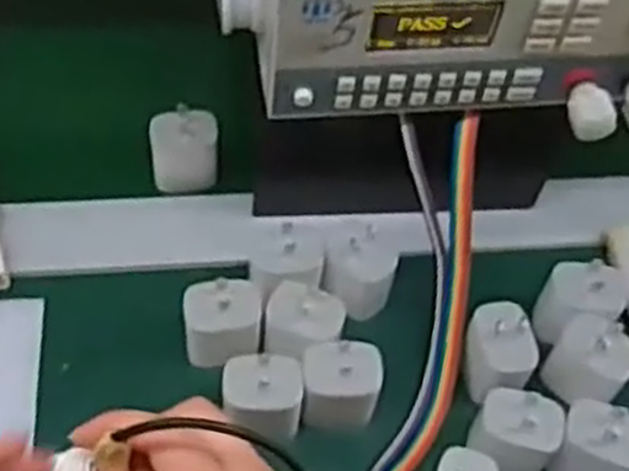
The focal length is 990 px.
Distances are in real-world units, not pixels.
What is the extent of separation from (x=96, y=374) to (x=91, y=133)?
350 mm

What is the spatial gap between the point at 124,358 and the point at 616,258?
0.993 feet

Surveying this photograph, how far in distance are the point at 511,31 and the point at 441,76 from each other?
42mm

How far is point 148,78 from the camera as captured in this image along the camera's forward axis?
86.1 centimetres

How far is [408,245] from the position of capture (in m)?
0.553

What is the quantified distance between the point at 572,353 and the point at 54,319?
0.287 metres

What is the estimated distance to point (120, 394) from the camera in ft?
1.797

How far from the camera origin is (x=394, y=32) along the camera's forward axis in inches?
18.40

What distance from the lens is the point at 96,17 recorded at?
2.769ft

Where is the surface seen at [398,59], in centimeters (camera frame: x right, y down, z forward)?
(4.1, -8.6, 48.0)

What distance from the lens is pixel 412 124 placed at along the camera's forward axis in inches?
21.04

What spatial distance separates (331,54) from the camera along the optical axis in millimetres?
471

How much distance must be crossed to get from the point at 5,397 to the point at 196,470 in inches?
6.72

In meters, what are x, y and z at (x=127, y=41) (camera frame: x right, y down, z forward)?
(-0.164, -0.170, 0.854)

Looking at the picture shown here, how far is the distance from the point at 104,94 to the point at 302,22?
0.440 m

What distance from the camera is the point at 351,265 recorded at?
54.2cm

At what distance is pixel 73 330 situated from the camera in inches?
22.11

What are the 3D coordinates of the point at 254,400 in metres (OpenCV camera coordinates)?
(-0.030, 0.081, 0.493)
